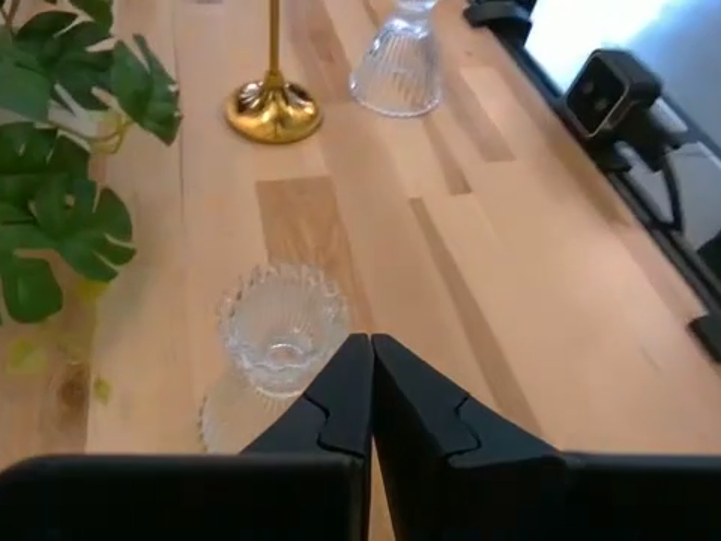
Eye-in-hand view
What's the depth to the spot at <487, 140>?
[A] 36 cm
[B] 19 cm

A

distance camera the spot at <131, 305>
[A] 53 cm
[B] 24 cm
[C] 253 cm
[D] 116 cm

B

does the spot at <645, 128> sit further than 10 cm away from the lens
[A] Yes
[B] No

A

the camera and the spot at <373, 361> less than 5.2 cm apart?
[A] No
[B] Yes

A

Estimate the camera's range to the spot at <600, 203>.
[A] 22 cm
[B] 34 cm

B

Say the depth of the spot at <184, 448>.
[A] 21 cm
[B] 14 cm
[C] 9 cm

A

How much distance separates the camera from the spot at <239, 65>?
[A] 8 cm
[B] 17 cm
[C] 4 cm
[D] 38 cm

D

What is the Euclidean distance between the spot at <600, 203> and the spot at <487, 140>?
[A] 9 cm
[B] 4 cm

A

